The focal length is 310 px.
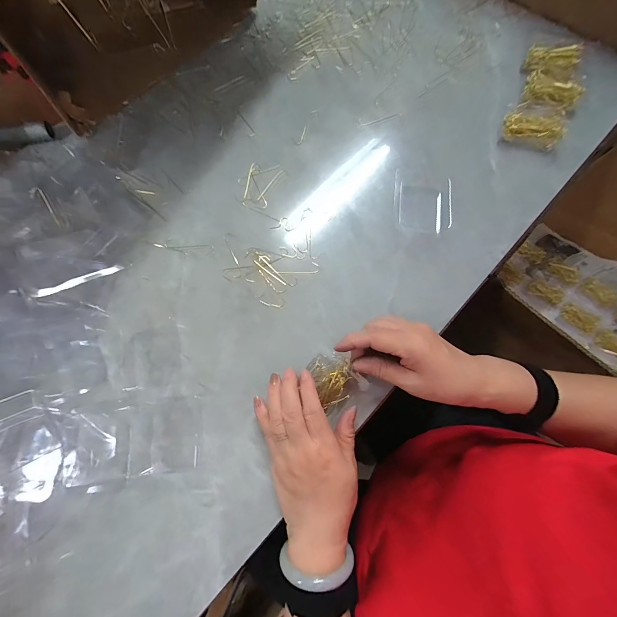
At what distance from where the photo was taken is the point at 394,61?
0.483 m

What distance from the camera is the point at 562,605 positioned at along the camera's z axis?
0.522 feet

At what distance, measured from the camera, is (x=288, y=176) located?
42.3 cm

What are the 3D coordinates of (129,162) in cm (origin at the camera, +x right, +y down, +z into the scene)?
(-25.3, -20.6, 43.8)

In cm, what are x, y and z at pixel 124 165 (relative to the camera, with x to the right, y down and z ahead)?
(-25.9, -20.0, 43.5)

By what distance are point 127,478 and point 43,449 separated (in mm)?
98

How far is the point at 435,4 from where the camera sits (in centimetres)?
50.3

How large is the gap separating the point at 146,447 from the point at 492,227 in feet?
1.564

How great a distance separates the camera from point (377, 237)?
0.389 meters

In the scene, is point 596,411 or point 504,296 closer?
point 596,411

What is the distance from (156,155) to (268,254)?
0.231 m

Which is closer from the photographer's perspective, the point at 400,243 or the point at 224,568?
the point at 224,568

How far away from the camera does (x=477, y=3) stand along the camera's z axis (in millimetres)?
511

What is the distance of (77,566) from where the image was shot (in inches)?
12.26

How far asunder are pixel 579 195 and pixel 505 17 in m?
0.365

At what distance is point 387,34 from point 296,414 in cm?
59.8

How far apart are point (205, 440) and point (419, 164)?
0.429m

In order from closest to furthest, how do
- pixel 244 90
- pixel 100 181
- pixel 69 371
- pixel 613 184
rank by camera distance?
1. pixel 69 371
2. pixel 100 181
3. pixel 244 90
4. pixel 613 184

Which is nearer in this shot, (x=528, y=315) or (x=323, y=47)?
(x=528, y=315)

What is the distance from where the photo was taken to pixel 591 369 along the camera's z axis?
418mm

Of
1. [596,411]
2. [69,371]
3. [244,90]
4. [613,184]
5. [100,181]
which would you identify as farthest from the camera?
[613,184]

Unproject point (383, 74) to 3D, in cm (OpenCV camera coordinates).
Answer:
(11.6, -36.2, 47.9)

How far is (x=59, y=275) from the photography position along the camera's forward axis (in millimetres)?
369
